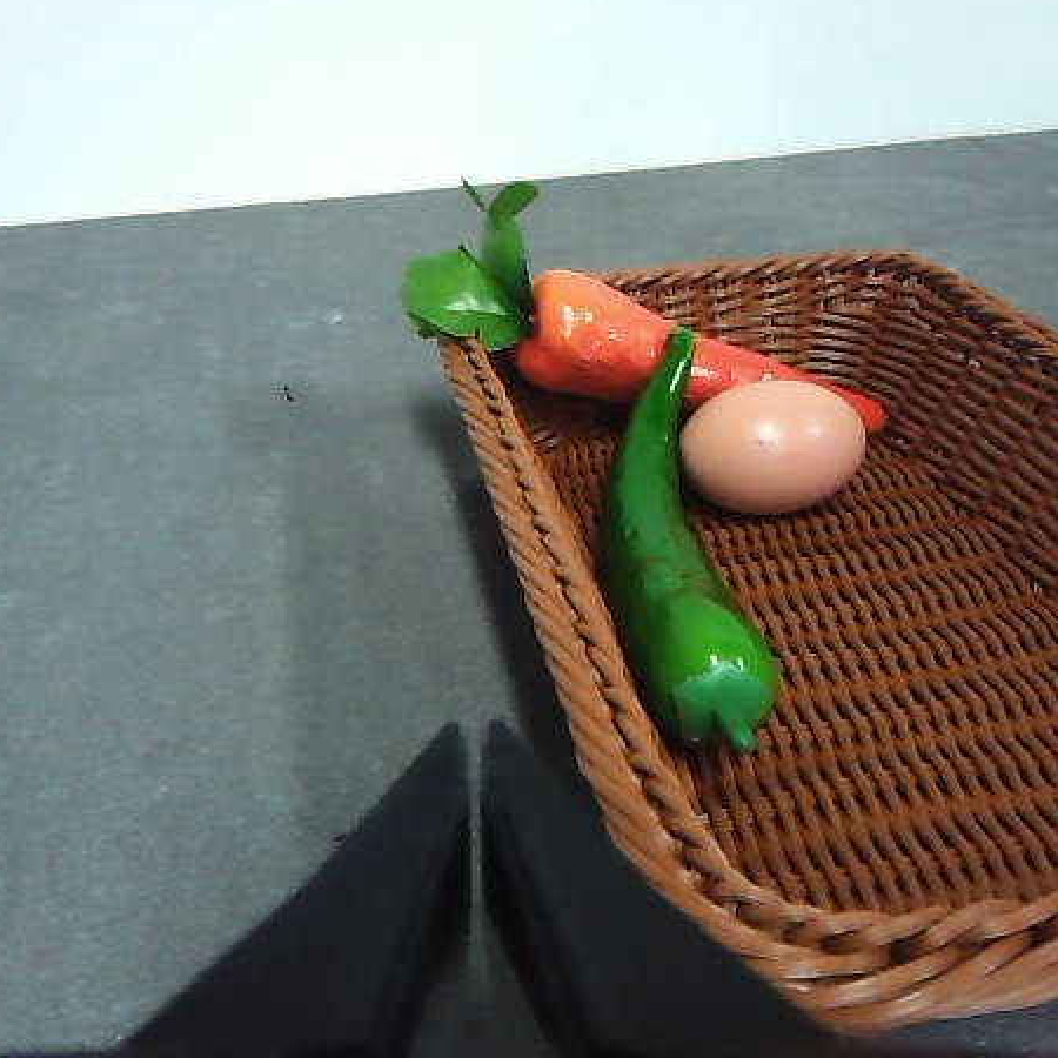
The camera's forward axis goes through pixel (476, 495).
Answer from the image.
[request] What is the 3D position of the egg relative to the camera, given as x, y, z in inches with axes x right, y down, z forward?
[reply] (3.7, -0.6, 13.3)
[request] Give three numbers, x, y, z, in inches: the position of the green pepper relative to the camera, with axes x right, y down, z forward.
[reply] (2.1, 1.6, 10.0)
[request] Find the carrot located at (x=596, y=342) in the camera frame (x right, y down, z forward) and report its coordinates in inches.
[reply] (1.6, -2.1, 14.5)
